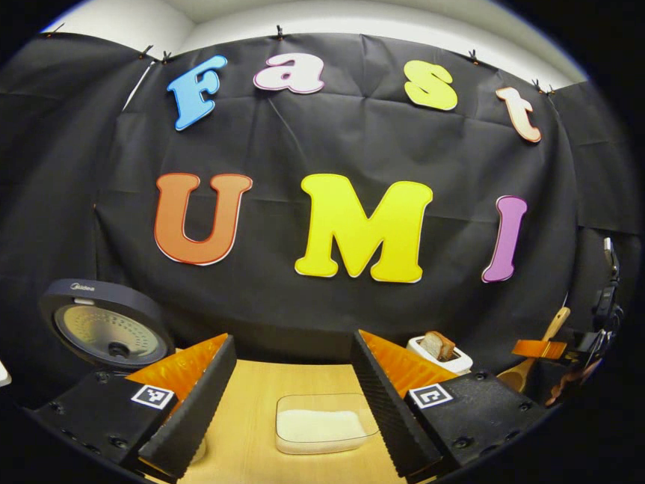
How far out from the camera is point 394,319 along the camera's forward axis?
1.921 feet

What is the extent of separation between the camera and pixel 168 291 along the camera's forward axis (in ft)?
1.837

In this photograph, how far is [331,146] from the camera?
0.553 meters

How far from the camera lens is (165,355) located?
10.90 inches

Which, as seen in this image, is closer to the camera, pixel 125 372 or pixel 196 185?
pixel 125 372

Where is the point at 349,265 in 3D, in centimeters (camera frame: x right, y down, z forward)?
(6.6, 6.3, 56.6)

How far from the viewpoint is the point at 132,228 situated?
0.566m

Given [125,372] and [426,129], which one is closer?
[125,372]

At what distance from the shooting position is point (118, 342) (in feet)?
0.775

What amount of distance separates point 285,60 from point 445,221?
74.5 cm

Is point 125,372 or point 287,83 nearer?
point 125,372

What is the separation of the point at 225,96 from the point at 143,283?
0.724 metres

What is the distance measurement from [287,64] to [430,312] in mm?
950

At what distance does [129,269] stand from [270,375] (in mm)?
570

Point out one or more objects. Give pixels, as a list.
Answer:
- clear rice tray (321, 424)

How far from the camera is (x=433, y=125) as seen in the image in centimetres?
54.6

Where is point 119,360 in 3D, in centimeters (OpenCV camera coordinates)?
(-33.2, 23.2, 23.5)

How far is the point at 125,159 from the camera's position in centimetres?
54.9
